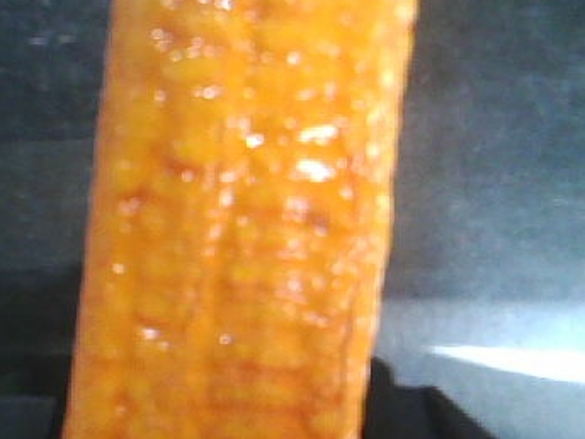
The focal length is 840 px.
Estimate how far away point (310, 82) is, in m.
0.088
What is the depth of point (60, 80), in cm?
13.1
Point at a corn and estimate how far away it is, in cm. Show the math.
Pixel: (238, 252)
Edge pixels: (88, 232), (384, 267)
Size in the image = √((384 - 88)² + (267 - 232)²) = 298 px
Physical size ≈ 3.3 cm
Distance = focal length × physical size / size in the image = 840 × 3.3 / 298 = 9.3 cm
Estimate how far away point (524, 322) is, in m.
0.127
